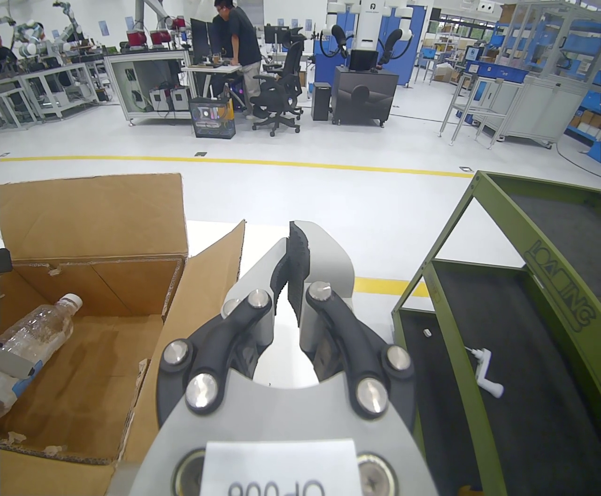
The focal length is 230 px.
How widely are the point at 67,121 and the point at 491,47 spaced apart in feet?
26.24

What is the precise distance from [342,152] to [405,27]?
1906 millimetres

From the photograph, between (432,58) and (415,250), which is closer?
(415,250)

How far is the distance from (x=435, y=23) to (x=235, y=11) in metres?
5.85

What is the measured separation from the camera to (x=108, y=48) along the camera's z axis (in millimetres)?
3826

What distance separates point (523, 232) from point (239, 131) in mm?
3138

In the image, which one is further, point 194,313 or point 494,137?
point 494,137

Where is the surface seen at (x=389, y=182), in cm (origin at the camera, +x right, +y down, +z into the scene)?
(89.8, -54.9, 204.2)

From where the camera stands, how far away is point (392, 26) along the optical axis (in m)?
2.79

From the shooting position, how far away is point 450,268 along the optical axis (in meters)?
0.73

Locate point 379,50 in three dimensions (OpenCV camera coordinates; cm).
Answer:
(122.2, -269.0, 296.7)

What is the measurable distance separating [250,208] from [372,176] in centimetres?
119.9

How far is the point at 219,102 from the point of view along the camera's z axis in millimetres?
2583

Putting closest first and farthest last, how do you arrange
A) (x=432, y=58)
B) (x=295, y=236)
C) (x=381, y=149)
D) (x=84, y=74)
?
(x=295, y=236) < (x=381, y=149) < (x=84, y=74) < (x=432, y=58)

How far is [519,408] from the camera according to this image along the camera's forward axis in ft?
1.51

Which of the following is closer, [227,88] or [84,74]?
[227,88]

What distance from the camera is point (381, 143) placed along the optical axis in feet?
8.85

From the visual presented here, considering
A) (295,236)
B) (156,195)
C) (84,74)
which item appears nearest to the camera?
(295,236)

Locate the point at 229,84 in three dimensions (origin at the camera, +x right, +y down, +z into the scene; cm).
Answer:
(-85.1, -214.1, 298.0)

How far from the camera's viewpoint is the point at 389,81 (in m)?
2.75

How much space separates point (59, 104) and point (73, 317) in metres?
5.14

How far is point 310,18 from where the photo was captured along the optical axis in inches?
179.46

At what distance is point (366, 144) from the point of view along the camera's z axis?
8.764 feet
